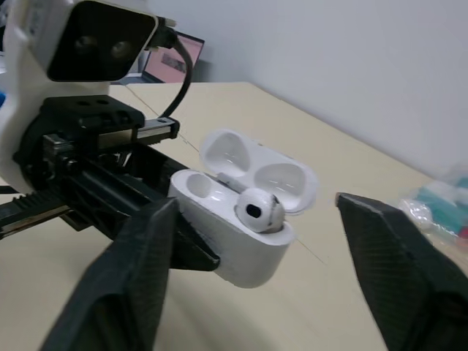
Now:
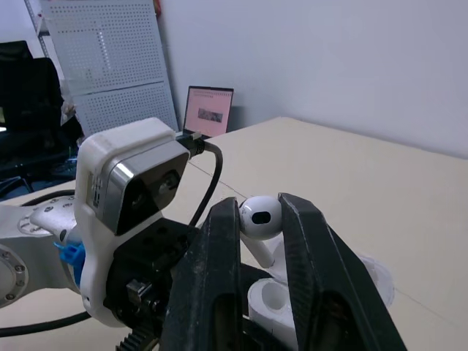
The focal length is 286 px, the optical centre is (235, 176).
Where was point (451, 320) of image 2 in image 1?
[346, 277]
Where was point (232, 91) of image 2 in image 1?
[202, 42]
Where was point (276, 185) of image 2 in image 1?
hidden
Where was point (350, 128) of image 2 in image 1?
[307, 108]
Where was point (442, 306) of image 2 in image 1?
[343, 266]
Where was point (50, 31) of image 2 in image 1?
out of view
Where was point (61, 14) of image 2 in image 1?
out of view
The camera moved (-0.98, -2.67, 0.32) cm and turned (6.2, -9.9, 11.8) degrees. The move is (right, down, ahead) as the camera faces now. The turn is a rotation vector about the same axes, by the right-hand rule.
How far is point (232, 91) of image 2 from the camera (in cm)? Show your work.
Match in image 1: (202, 42)
Lens distortion: small
Corrected for the turn = (202, 42) rotated by (-6.2, 9.9, -11.8) degrees = (229, 83)
Disparity in y = 83 - 91 = -8 px, too small to triangulate
Depth by eye ~ 94.2 cm
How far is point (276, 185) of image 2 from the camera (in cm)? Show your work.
Match in image 1: hidden, so can't triangulate
Depth by eye ~ 50.9 cm
